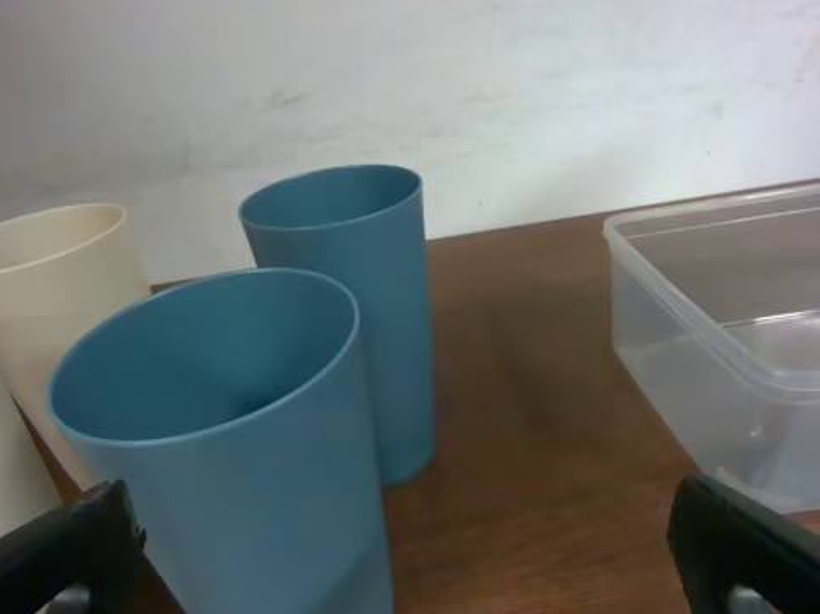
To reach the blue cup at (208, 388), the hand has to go left.
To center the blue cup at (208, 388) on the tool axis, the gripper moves 3.2 in to the left and 2.2 in down.
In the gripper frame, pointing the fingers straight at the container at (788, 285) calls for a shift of 10.8 in to the right and 3.5 in down.
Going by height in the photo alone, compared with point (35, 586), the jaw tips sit higher.
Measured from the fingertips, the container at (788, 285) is 16.3 in away.
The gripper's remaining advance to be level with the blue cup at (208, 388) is 4.7 in.
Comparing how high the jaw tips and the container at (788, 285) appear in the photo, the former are lower.
